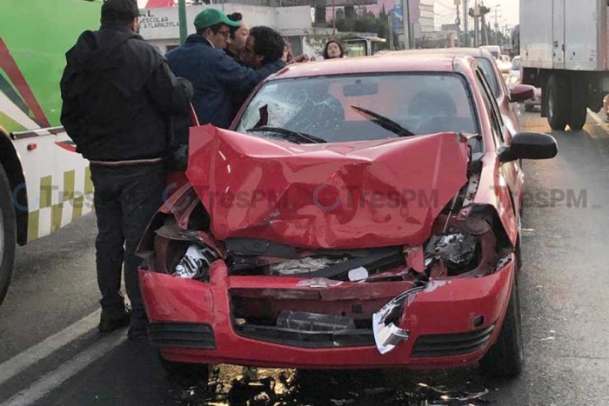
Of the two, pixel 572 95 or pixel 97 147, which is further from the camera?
pixel 572 95

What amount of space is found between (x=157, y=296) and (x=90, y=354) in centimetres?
123

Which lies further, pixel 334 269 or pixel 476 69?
pixel 476 69

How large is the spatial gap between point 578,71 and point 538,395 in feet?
43.1

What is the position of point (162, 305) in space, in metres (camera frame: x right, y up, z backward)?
(-0.65, -0.47, -3.75)

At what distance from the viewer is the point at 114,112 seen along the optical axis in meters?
4.85

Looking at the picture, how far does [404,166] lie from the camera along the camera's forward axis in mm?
3912

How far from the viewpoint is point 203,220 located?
164 inches

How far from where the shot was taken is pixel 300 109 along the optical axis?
511 centimetres

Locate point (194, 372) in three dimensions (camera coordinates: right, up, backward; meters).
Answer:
(-0.57, -0.88, -4.27)

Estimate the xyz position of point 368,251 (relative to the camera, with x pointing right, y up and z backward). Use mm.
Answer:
(293, -223, -3768)

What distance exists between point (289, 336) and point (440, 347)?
65cm

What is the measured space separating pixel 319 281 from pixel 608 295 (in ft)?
9.02

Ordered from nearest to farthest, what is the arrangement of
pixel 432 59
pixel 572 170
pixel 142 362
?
pixel 142 362 < pixel 432 59 < pixel 572 170

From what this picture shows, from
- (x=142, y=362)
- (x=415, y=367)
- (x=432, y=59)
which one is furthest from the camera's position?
(x=432, y=59)

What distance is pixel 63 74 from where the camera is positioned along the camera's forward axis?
4988 mm

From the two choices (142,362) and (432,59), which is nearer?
(142,362)

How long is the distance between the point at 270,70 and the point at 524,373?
3.20m

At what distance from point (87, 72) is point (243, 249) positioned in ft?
5.59

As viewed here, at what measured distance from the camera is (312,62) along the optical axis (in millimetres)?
5777

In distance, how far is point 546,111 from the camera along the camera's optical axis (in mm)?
17531

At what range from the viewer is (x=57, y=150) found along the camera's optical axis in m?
6.18

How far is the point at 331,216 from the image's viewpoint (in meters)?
3.82
